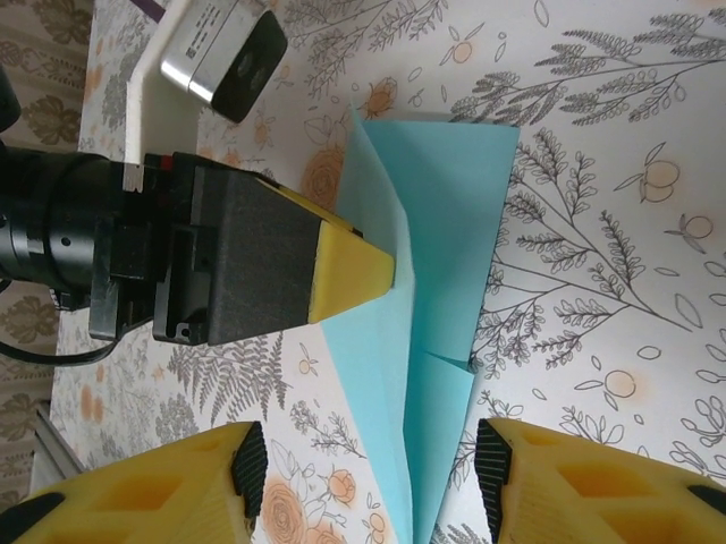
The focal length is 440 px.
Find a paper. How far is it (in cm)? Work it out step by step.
Position in the image: (422, 184)
Opposite edges: (372, 467), (435, 123)
Apparent size = sqrt((435 - 372)^2 + (467 - 123)^2) = 350 px
Physical size ≈ 16.6 cm
Depth = focal length * physical size / apparent size = 440 * 16.6 / 350 = 20.9 cm
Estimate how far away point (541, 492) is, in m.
0.063
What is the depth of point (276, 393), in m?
0.268
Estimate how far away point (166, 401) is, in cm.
36.6
